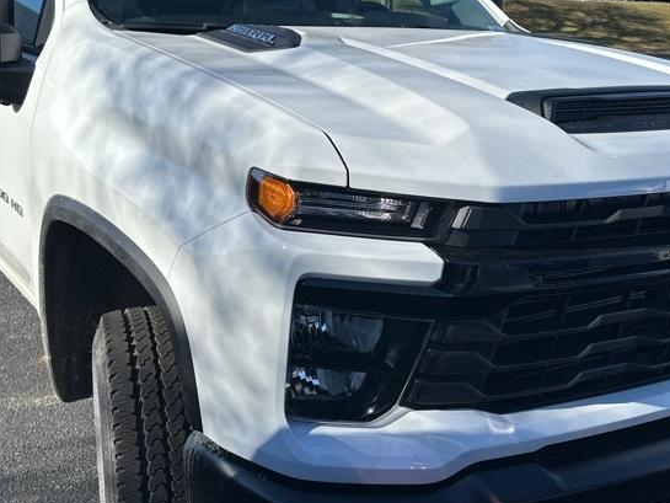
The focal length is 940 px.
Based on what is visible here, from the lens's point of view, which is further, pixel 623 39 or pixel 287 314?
pixel 623 39

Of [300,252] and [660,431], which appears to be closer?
[300,252]

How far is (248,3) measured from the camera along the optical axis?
3.36m

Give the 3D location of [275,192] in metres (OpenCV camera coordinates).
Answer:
(-0.12, -0.12, 1.83)

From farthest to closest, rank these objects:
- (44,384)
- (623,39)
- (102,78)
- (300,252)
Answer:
(623,39)
(44,384)
(102,78)
(300,252)

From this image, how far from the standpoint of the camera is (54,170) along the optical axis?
8.83ft

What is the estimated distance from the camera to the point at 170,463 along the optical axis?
220cm

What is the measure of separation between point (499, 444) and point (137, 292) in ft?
4.39

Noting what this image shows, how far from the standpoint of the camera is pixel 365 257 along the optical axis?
69.9 inches

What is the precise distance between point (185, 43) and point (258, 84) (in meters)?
0.60

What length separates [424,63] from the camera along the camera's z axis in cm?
257

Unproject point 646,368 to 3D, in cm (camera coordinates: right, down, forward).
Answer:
(70, 26, 211)

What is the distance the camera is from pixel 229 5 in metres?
3.31

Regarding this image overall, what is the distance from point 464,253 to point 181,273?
0.61 meters

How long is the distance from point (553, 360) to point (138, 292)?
1336mm

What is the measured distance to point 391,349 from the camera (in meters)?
1.84

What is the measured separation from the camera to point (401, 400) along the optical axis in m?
1.87

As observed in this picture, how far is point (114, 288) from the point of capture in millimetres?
2856

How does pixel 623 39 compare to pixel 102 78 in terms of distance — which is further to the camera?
pixel 623 39

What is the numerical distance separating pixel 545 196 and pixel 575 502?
2.07ft

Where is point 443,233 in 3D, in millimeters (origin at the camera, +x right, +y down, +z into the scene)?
(209, -36, 1806)

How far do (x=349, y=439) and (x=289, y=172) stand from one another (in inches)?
20.8

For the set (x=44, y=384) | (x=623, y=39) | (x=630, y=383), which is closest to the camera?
(x=630, y=383)
